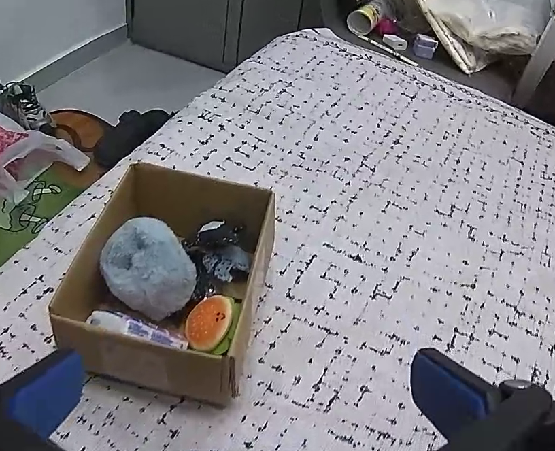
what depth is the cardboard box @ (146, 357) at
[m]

0.374 meters.

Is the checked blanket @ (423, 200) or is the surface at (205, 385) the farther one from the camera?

The checked blanket @ (423, 200).

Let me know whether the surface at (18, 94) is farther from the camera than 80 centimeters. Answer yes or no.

Yes.

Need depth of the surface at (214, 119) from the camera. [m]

0.716 meters.

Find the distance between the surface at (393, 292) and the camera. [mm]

534 millimeters.

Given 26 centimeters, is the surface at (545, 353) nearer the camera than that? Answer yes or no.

No.

